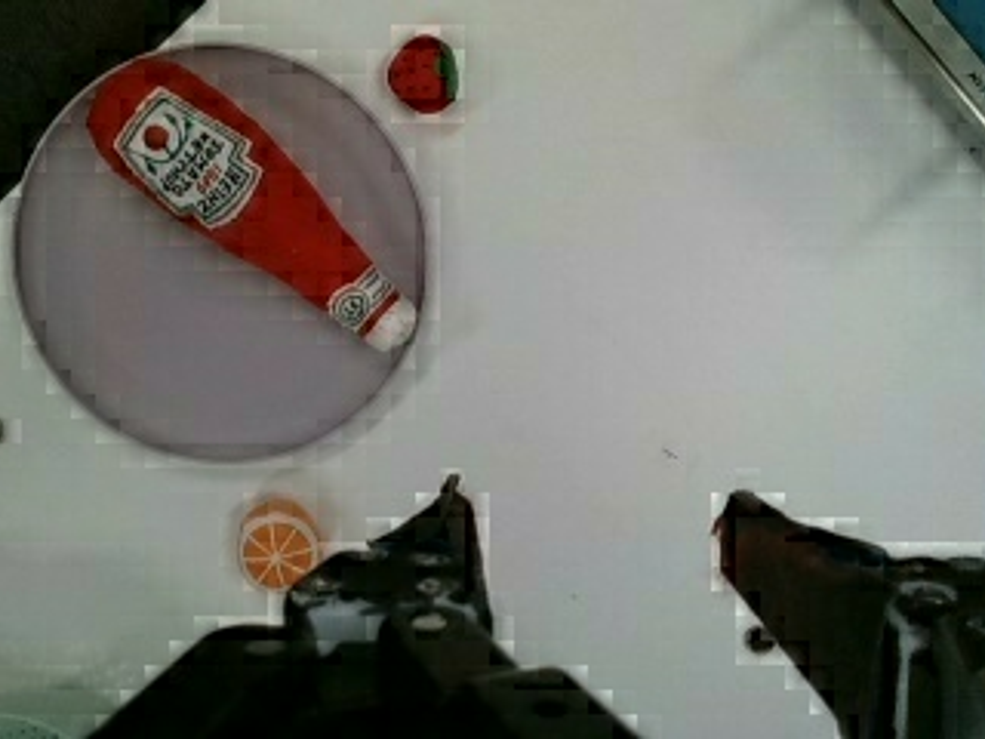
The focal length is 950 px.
measured depth of the grey round plate at [210, 371]: 19.3 inches
the red ketchup bottle at [244, 192] observed depth: 17.7 inches
breadth of the orange slice at [278, 543]: 1.5 inches
